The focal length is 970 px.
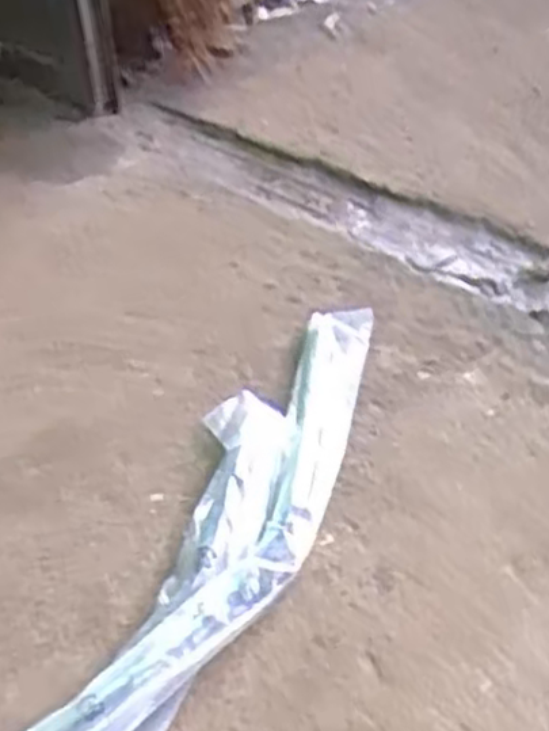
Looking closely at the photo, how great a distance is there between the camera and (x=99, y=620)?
675mm

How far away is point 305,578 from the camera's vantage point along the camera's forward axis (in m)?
0.692

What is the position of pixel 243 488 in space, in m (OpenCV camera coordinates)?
(-0.024, 0.095, 0.741)

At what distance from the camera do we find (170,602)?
2.174ft

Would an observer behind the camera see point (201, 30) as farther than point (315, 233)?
Yes

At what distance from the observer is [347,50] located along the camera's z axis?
1336 millimetres

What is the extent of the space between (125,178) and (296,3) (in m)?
0.484

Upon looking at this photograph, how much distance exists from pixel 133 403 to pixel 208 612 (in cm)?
26.6

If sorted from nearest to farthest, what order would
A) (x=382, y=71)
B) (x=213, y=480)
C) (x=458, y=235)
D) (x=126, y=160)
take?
(x=213, y=480) → (x=458, y=235) → (x=126, y=160) → (x=382, y=71)

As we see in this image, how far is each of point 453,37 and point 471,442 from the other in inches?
28.30

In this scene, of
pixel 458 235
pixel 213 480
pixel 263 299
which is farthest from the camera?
pixel 458 235

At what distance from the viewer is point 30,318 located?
94.8 centimetres

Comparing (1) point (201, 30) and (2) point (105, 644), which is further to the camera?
(1) point (201, 30)

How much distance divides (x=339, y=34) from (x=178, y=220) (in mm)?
484

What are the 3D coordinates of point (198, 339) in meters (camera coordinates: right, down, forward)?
(-0.071, -0.024, 0.899)

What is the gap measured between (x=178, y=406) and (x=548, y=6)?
2.792ft

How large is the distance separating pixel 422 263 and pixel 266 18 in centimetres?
57.6

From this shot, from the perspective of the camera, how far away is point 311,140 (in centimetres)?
116.1

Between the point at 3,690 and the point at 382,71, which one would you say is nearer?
the point at 3,690

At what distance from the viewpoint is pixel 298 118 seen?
1188 millimetres

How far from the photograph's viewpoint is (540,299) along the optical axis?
932 millimetres

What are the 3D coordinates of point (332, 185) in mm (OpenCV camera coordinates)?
(65, -204, 1109)

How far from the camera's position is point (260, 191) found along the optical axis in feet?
3.619
